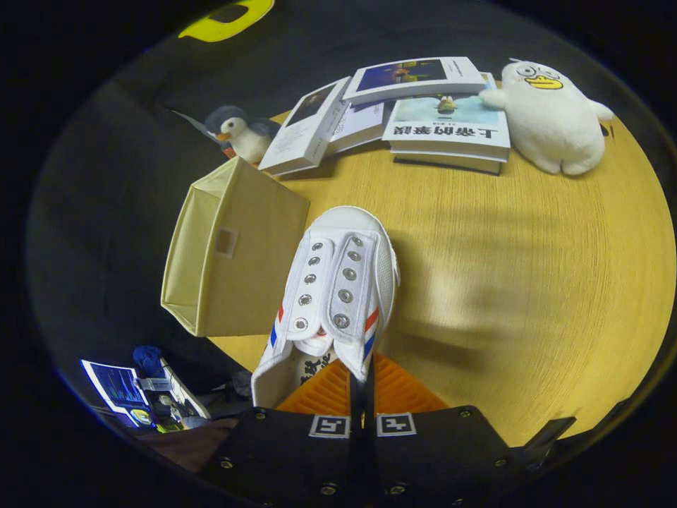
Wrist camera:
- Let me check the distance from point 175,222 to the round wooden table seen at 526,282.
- 122.3cm.
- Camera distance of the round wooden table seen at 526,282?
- 20.4cm.
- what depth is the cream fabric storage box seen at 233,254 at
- 28.6cm.
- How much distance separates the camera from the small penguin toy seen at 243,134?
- 42.8cm.
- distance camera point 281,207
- 35.7cm.
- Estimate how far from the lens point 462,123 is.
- 22.0cm.
